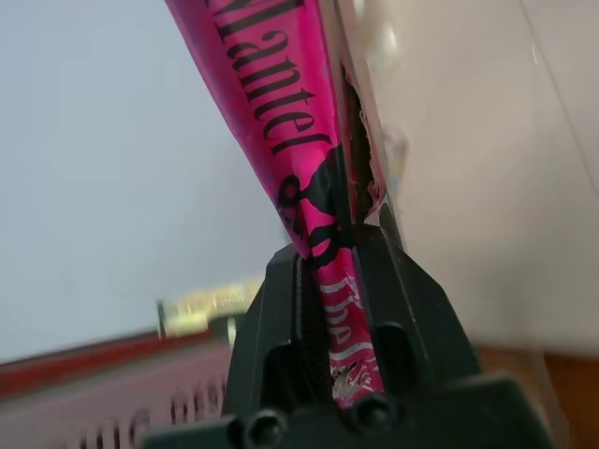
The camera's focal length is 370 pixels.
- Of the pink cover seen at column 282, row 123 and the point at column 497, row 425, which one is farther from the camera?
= pink cover seen at column 282, row 123
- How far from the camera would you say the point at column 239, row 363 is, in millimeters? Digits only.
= 64
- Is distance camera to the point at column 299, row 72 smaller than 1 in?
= No.
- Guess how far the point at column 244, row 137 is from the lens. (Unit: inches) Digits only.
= 2.6
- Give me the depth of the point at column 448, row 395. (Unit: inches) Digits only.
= 2.0
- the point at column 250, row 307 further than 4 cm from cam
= Yes.
